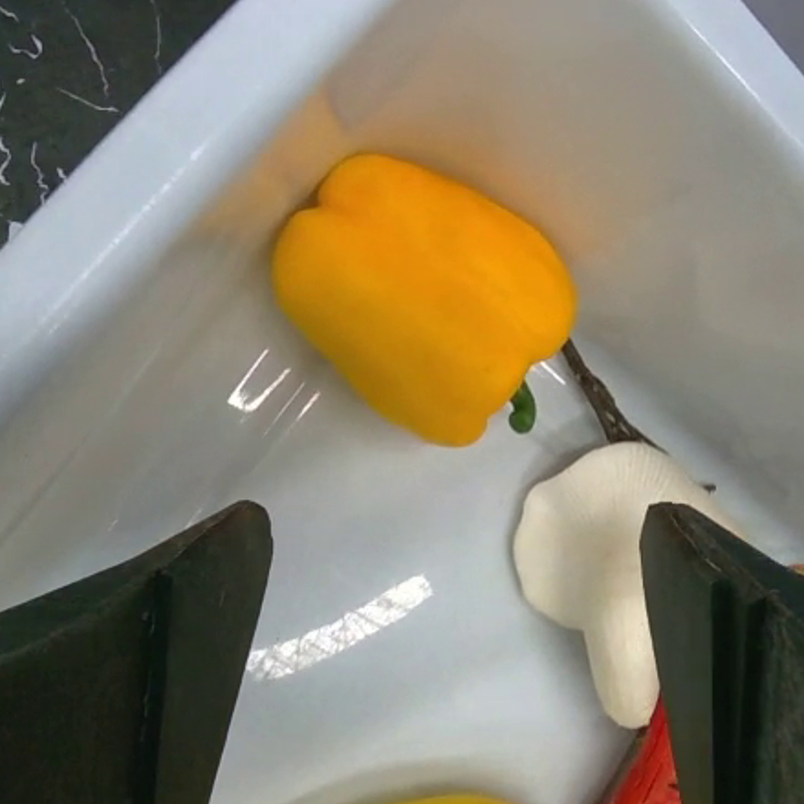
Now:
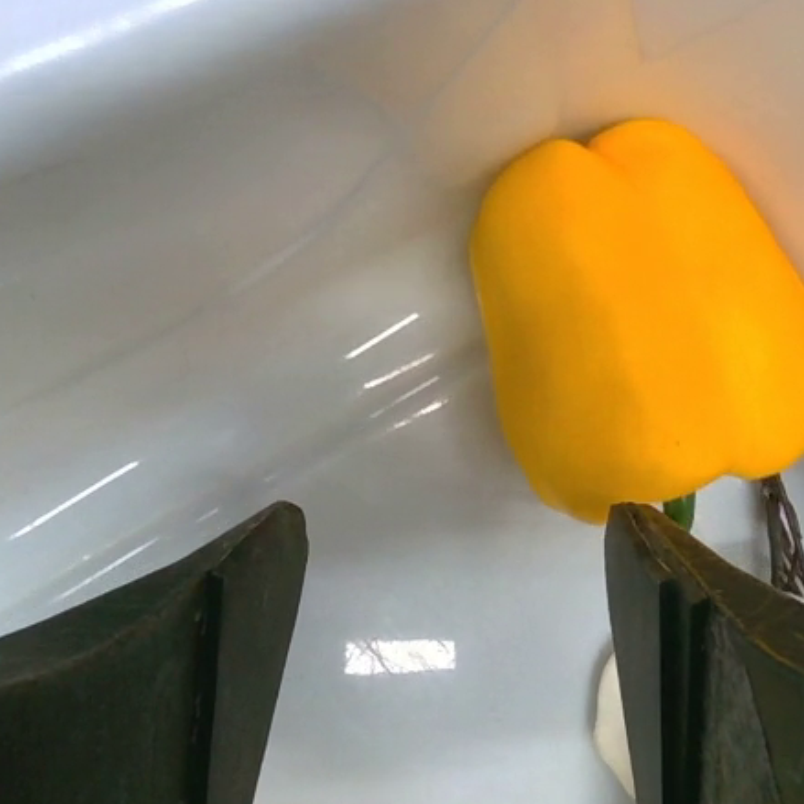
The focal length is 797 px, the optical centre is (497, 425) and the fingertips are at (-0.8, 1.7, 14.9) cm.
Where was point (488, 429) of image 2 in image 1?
[361, 404]
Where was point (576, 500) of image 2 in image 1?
[446, 434]
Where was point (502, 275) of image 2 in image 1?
[308, 308]
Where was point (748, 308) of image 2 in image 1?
[481, 252]
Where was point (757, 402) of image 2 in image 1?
[519, 309]
